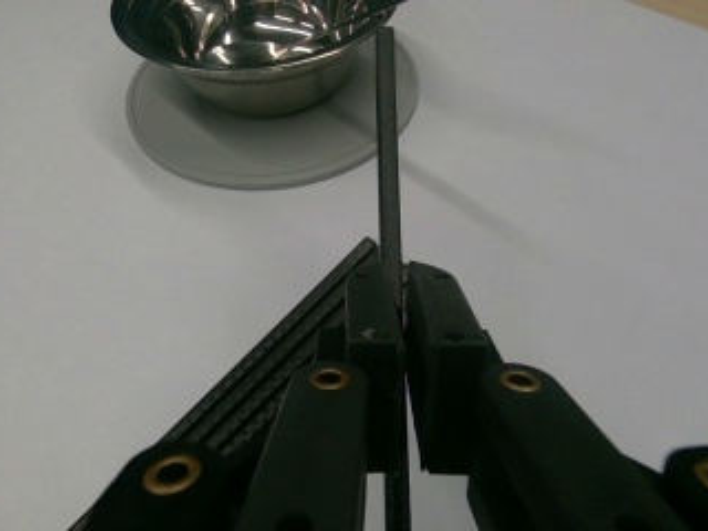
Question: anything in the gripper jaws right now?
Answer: a thin dark stick

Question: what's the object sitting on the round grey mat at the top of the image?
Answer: a shiny metal bowl

Question: How far into the scene is pixel (627, 253), counting from the camera, in mm? Just the number.
Answer: 205

Question: Depth-wise, which is further back, pixel (228, 85) or pixel (60, 417)?
Answer: pixel (228, 85)

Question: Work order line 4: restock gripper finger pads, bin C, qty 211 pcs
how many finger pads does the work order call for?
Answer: 211 pcs

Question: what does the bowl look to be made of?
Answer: It looks like shiny metal, probably stainless steel.

Question: Are the camera and pixel (527, 310) more than 90 mm apart?
Answer: yep

Question: please estimate depth for the thin black rod located at (386, 144)
Give it in mm. Just the number.
Answer: 125

